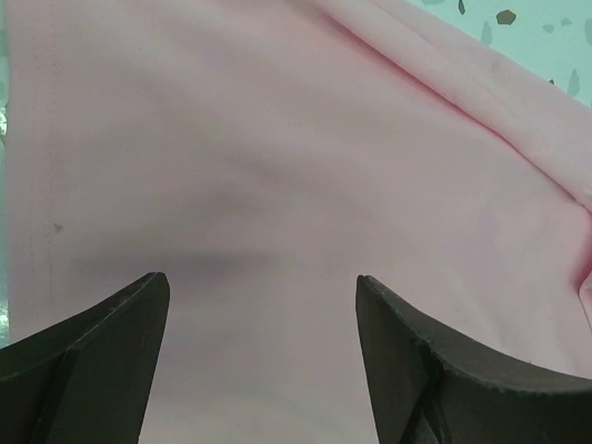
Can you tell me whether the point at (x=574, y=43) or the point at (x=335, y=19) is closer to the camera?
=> The point at (x=335, y=19).
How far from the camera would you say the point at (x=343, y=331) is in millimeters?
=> About 233 mm.
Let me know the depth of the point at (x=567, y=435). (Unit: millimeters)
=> About 47 mm.
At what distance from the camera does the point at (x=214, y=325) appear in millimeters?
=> About 208 mm.
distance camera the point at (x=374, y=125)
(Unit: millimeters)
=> About 224 mm.
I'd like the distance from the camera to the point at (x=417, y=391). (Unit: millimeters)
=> About 86 mm.
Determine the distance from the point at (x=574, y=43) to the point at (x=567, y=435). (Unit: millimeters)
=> About 292 mm.
